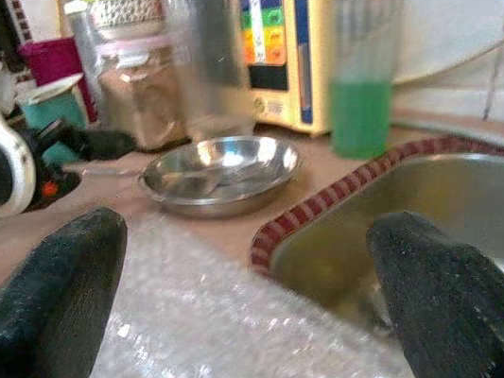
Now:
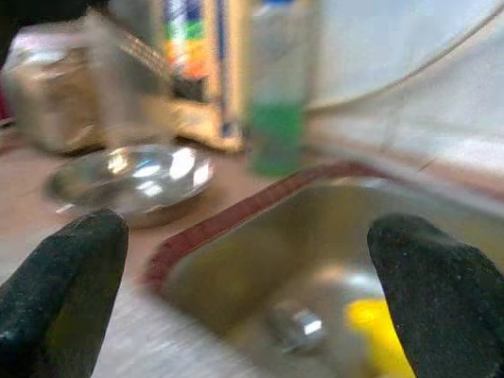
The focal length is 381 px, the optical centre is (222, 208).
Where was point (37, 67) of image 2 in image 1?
[123, 71]
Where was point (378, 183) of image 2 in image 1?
[476, 158]
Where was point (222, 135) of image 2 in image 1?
[305, 120]
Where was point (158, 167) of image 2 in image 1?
[243, 157]
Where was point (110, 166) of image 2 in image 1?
[196, 159]
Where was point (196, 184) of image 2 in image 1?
[283, 171]
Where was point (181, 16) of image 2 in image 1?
[258, 4]
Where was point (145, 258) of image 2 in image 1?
[245, 244]
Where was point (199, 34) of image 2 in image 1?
[277, 21]
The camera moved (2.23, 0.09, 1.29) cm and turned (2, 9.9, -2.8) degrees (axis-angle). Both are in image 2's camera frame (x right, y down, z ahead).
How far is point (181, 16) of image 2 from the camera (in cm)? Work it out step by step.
Same point in image 1: (258, 4)
Lens distortion: small
With the camera's turn undone = (258, 4) rotated by (-2, -9.9, 2.8) degrees = (201, 22)
Disparity in x = 201 - 181 = 20 px
Pixels from centre = 201 - 222 = -21 px
Depth = (focal length · move right - pixels from centre · move ahead) / disparity = (381 · 2.23 - (-21) · 1.29) / 20 = (849.63 - (-27.09)) / 20 = 876.72 / 20 = 43.8 cm
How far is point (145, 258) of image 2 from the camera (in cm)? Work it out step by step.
Same point in image 1: (245, 244)
Lens distortion: small
With the camera's turn undone = (245, 244) rotated by (-2, -9.9, 2.8) degrees = (177, 257)
Disparity in x = 177 - 145 = 32 px
Pixels from centre = 177 - 222 = -45 px
Depth = (focal length · move right - pixels from centre · move ahead) / disparity = (381 · 2.23 - (-45) · 1.29) / 32 = (849.63 - (-58.05)) / 32 = 907.68 / 32 = 28.4 cm
